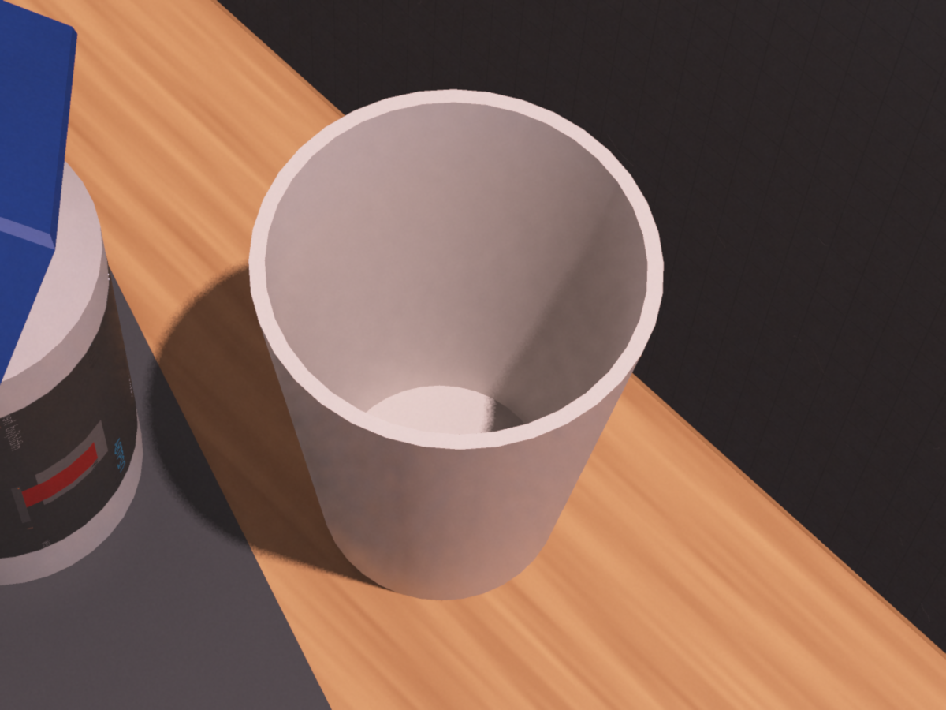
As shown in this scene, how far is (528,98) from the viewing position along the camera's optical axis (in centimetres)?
85.6

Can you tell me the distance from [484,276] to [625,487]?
66 millimetres

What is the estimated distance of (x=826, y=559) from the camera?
1.689 feet

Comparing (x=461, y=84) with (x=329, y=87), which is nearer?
(x=461, y=84)

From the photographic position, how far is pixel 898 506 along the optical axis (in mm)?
842

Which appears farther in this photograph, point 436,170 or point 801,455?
point 801,455

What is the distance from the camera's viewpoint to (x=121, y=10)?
22.73 inches

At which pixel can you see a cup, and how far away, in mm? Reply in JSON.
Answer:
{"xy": [452, 326], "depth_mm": 507}

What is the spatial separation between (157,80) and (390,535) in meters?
0.159

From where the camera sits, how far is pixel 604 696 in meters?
0.497

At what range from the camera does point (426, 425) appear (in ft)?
1.711

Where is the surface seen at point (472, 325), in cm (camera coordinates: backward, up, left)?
(-50.5, 0.7, 0.0)

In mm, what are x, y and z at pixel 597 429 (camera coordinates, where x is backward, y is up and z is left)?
(-439, -14, -24)

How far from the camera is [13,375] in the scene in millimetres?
424

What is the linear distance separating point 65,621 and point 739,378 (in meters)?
0.423

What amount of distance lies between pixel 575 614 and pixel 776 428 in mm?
384

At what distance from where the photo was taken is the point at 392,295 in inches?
19.40
